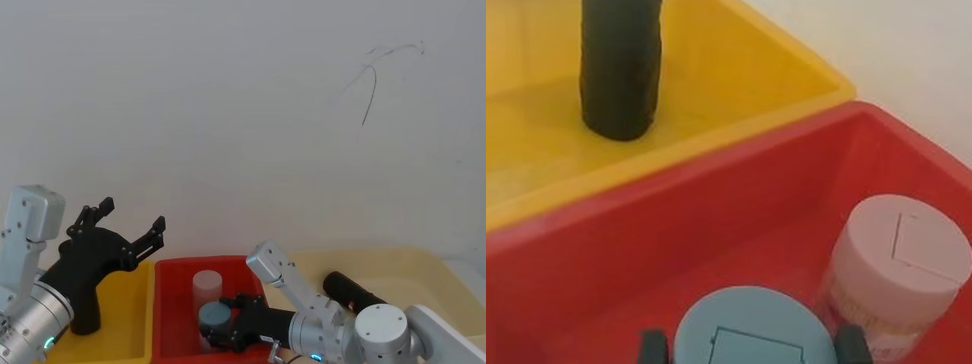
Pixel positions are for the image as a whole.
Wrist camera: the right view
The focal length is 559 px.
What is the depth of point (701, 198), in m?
0.244
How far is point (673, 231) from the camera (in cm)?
24.7
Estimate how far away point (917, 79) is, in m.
0.338
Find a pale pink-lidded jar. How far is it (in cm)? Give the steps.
Pixel: (897, 263)
Edge pixels: (845, 319), (942, 214)
Apparent span = sqrt((942 - 845)^2 + (319 - 214)^2) = 143 px
Physical span ≈ 5.5 cm
Depth = focal length * physical span / apparent span = 559 * 5.5 / 143 = 21.5 cm
